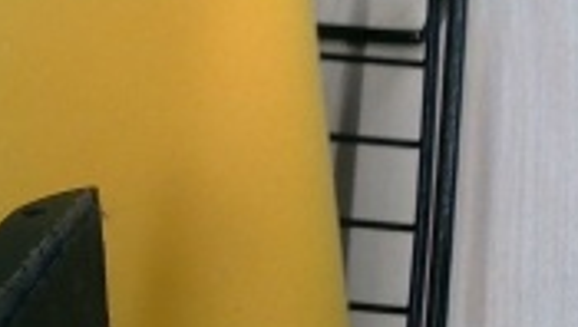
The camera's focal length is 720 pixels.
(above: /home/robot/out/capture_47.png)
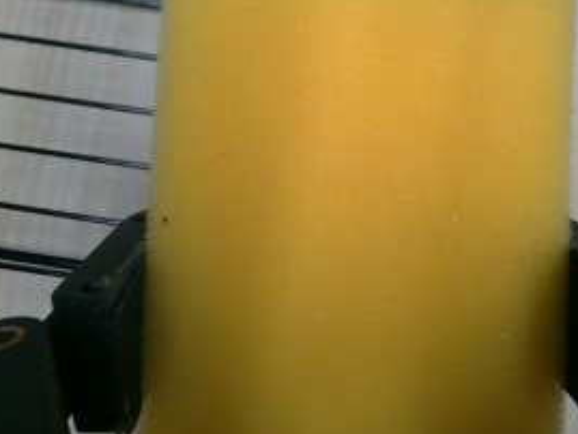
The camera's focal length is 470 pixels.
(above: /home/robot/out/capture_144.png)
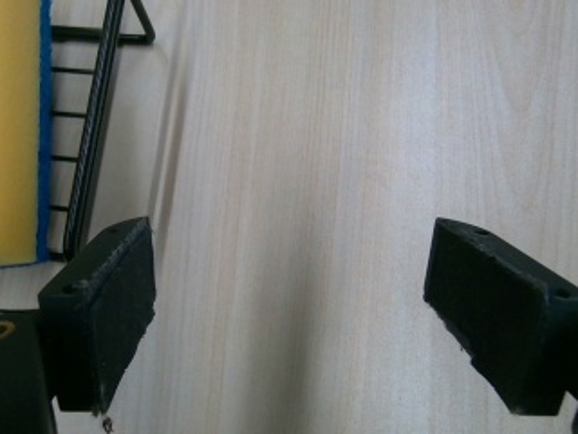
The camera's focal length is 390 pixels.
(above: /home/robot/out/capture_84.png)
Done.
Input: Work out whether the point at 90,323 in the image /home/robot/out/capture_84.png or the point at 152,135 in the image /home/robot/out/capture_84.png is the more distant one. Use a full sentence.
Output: Between the point at 90,323 in the image /home/robot/out/capture_84.png and the point at 152,135 in the image /home/robot/out/capture_84.png, the more distant from the lens is the point at 152,135 in the image /home/robot/out/capture_84.png.
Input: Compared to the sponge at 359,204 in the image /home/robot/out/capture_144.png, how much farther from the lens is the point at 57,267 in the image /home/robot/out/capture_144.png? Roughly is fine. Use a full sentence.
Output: The depth of the point at 57,267 in the image /home/robot/out/capture_144.png minus the depth of the sponge at 359,204 in the image /home/robot/out/capture_144.png comes out to 104 mm.
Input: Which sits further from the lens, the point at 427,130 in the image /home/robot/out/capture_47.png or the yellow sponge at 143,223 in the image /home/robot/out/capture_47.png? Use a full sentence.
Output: As for the yellow sponge at 143,223 in the image /home/robot/out/capture_47.png and the point at 427,130 in the image /home/robot/out/capture_47.png, the farther away is the point at 427,130 in the image /home/robot/out/capture_47.png.
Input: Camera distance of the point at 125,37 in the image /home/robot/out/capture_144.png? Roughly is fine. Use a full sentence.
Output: The scene depth at the point at 125,37 in the image /home/robot/out/capture_144.png is 182 mm.
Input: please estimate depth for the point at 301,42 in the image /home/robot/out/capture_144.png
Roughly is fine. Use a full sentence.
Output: Measured from the camera, the point at 301,42 in the image /home/robot/out/capture_144.png is 70 mm away.
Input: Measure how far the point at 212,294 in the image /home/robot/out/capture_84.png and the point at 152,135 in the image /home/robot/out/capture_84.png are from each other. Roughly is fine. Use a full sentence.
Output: Taking depth into account, the point at 212,294 in the image /home/robot/out/capture_84.png and the point at 152,135 in the image /home/robot/out/capture_84.png are 76 mm apart.
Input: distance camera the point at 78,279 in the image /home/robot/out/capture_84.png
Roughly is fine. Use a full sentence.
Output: The distance from the camera to the point at 78,279 in the image /home/robot/out/capture_84.png is 65 mm.
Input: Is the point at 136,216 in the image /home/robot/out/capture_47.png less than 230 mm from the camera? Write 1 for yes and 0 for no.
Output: 1
